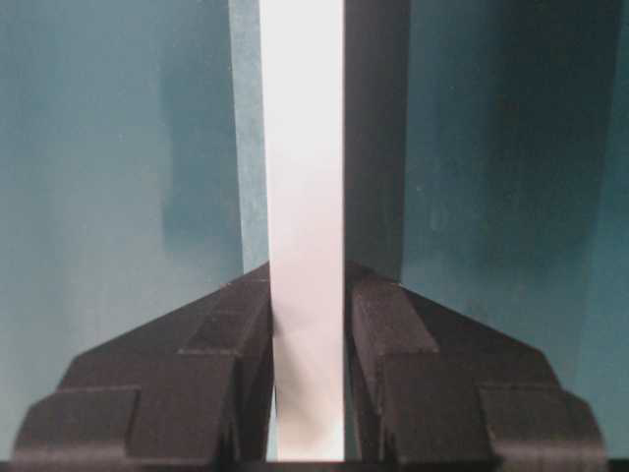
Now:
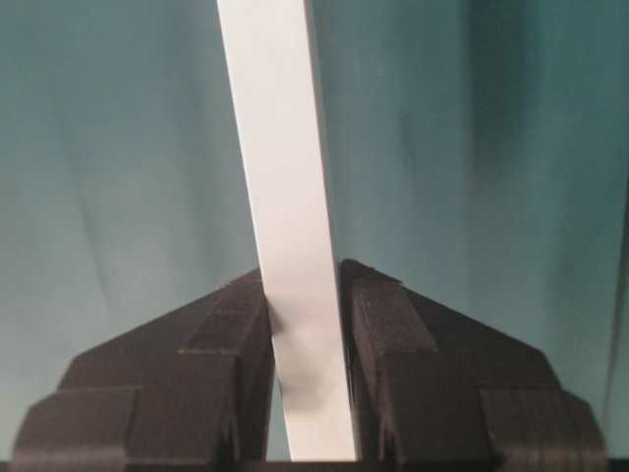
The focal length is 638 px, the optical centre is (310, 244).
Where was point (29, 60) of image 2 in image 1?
out of view
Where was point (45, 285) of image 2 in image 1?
out of view
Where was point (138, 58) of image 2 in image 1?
out of view
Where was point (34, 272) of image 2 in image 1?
out of view
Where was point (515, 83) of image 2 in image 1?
out of view
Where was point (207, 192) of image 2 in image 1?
out of view
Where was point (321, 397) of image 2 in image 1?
moved
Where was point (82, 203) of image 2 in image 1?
out of view
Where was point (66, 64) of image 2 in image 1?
out of view
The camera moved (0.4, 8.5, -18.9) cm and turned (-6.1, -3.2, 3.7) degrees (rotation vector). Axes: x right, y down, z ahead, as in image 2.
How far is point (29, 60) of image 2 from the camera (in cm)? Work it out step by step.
Same point in image 1: out of view, so can't triangulate
Depth by eye ≈ 35.4 cm
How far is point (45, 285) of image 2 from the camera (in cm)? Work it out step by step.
Same point in image 1: out of view, so can't triangulate
Depth by eye ≈ 42.2 cm
